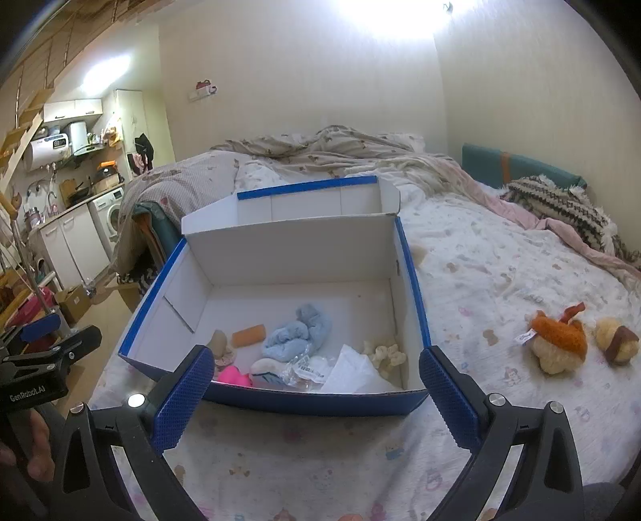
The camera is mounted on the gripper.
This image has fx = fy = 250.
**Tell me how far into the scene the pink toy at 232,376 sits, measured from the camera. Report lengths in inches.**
10.9 in

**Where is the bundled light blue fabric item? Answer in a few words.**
In the white and blue box.

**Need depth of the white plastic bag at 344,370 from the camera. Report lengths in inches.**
9.6 in

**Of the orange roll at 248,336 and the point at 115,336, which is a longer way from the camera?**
The point at 115,336

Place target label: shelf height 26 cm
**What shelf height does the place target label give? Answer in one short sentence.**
The label gives a shelf height of 26 cm.

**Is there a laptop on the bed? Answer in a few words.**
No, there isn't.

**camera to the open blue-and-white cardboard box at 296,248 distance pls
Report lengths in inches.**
14.5 in

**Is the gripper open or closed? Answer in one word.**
Open

